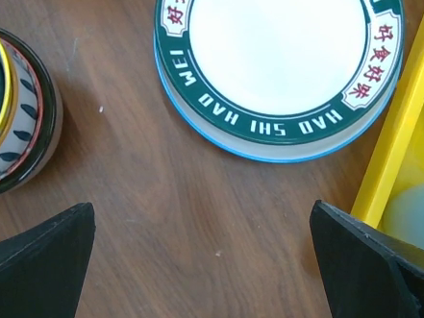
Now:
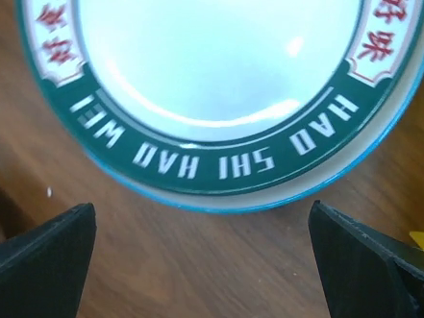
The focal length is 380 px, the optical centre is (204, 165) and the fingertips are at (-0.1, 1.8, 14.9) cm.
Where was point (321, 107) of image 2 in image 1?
[321, 113]
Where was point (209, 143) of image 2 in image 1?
[246, 110]
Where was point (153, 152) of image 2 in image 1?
[211, 100]
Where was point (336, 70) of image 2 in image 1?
[334, 96]
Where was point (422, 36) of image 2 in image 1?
[384, 93]
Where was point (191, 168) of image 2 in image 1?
[233, 119]
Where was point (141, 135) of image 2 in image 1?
[206, 88]
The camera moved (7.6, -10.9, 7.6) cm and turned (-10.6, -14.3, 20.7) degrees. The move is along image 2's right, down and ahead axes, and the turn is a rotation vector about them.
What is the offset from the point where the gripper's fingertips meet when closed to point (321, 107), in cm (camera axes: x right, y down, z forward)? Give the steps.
Same point in image 1: (321, 113)
Lens distortion: small
With the camera's turn undone = (321, 113) rotated by (10.6, 14.3, -20.7) degrees = (399, -35)
Shift in y = -35 - 107 = -142 px
Pixels from centre = -35 - 165 = -200 px
Depth = (focal length × move down - pixels from centre × move ahead) / shift = (380 × (-10.9) - (-200) × 7.6) / (-142) = (-4142 - (-1520)) / (-142) = -2622 / (-142) = 18.5 cm
Right of the camera = (x - centre x) × depth / focal length = (321 - 204) × 18.5 / 380 = 5.7 cm
Down from the camera = (y - centre y) × depth / focal length = (107 - 165) × 18.5 / 380 = -2.8 cm
Offset = (right, down, depth) - fingertips = (5.7, -2.8, 18.5) - (-0.1, 1.8, 14.9) = (5.8, -4.6, 3.6) cm
Would closing now pinch that exact spot? no
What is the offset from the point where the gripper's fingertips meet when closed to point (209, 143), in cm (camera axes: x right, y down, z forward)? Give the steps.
Same point in image 1: (246, 110)
Lens distortion: small
With the camera's turn undone = (246, 110) rotated by (10.6, 14.3, -20.7) degrees = (311, 0)
Shift in y = 0 - 143 = -143 px
Pixels from centre = 0 - 165 = -165 px
Depth = (focal length × move down - pixels from centre × move ahead) / shift = (380 × (-10.9) - (-165) × 7.6) / (-143) = (-4142 - (-1254)) / (-143) = -2888 / (-143) = 20.2 cm
Right of the camera = (x - centre x) × depth / focal length = (209 - 204) × 20.2 / 380 = 0.3 cm
Down from the camera = (y - centre y) × depth / focal length = (143 - 165) × 20.2 / 380 = -1.2 cm
Offset = (right, down, depth) - fingertips = (0.3, -1.2, 20.2) - (-0.1, 1.8, 14.9) = (0.4, -3.0, 5.3) cm
Would closing now pinch that exact spot? no
